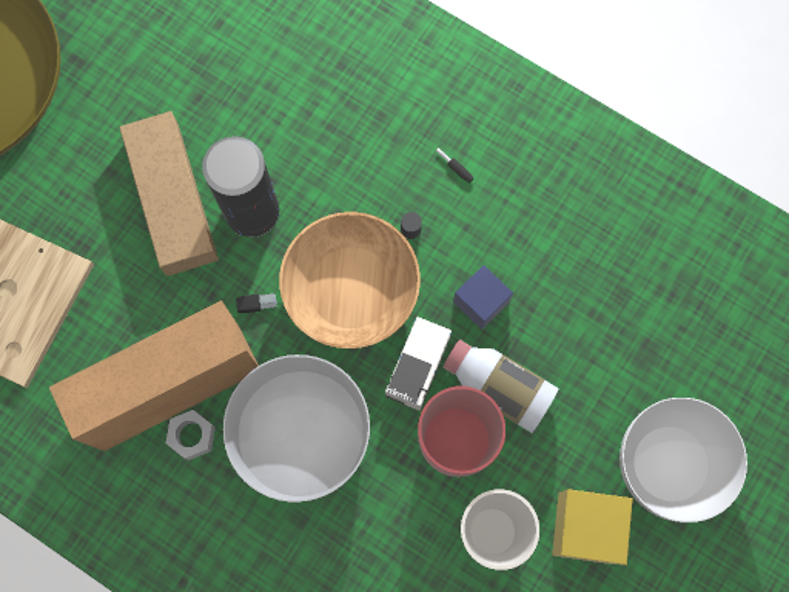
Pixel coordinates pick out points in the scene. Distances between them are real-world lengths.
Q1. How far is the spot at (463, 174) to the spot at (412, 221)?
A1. Around 73 mm.

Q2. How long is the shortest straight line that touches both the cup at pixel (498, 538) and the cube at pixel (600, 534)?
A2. Around 26 mm.

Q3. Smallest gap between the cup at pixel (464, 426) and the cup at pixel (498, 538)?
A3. Around 18 mm.

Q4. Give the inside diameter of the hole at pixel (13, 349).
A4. Around 15 mm.

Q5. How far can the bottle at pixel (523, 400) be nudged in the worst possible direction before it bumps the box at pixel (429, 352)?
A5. Around 5 mm.

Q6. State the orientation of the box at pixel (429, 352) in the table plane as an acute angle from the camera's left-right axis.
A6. Around 67°.

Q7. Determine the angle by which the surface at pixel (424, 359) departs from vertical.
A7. Around 90°.

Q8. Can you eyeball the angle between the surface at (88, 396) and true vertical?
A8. Around 90°.

